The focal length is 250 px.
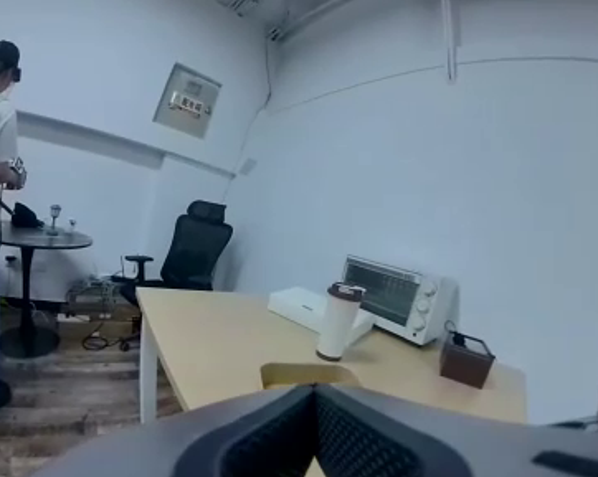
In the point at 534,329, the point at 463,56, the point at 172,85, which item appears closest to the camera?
the point at 534,329

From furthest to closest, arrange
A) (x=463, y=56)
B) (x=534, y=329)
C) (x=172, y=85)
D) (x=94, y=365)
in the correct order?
(x=172, y=85) → (x=94, y=365) → (x=463, y=56) → (x=534, y=329)

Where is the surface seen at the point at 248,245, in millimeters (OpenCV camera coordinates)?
(-443, 56, 2167)

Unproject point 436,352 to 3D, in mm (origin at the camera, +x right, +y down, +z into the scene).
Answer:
(485, 397, 750)

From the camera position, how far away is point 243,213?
2314 millimetres

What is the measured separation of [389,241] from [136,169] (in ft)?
6.617

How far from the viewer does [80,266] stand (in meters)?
1.640

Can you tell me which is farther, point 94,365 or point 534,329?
point 94,365

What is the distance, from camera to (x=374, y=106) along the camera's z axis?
142.5 centimetres

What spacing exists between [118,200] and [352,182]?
1831mm

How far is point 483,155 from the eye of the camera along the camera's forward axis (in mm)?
926

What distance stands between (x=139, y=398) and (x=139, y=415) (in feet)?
0.437

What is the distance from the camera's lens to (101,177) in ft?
5.554

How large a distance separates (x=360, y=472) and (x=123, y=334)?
7.029ft

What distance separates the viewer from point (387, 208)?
1246mm

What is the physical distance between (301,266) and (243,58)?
2.157 metres

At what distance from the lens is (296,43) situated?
2.260 meters

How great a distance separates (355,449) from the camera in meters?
0.065

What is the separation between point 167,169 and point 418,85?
1.990 metres

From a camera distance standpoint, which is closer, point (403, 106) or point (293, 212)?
point (403, 106)

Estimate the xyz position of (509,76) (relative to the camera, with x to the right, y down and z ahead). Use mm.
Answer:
(979, -791, 851)

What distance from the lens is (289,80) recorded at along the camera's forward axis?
219.9 centimetres

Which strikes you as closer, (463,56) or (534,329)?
(534,329)
